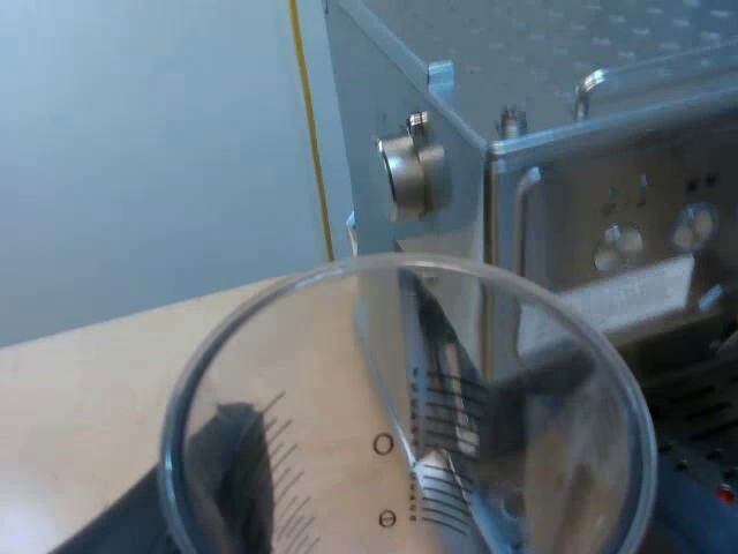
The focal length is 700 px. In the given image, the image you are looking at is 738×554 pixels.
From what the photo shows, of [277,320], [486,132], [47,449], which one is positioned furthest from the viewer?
[47,449]

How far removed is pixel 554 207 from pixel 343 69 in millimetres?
202

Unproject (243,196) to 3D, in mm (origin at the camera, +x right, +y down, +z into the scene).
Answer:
(-212, -155, 1106)

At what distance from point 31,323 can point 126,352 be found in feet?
1.829

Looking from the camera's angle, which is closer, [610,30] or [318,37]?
[610,30]

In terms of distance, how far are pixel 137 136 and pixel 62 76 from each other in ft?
0.392

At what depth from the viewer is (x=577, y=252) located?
0.801 feet

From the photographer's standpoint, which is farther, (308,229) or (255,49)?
(308,229)

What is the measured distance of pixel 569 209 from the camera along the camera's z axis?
9.16 inches

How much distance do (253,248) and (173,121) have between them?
24.9 cm

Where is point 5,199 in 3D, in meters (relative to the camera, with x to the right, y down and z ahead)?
(-0.523, -0.134, 0.990)

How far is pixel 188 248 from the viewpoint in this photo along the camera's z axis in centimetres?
112.6

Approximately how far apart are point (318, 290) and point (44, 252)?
1.064 m

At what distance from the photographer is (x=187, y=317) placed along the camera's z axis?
0.678m

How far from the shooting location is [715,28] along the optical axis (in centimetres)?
25.5

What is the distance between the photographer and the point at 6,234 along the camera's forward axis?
3.331ft

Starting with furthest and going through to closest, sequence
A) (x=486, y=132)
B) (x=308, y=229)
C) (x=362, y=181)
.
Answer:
1. (x=308, y=229)
2. (x=362, y=181)
3. (x=486, y=132)

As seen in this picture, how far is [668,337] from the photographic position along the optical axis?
1.523ft

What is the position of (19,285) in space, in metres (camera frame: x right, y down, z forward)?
(-0.542, -0.014, 1.065)

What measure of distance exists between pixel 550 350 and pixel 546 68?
17.5 cm

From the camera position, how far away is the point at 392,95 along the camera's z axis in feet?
0.998

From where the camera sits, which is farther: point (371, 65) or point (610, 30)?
point (371, 65)

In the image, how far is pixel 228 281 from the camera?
1.190m
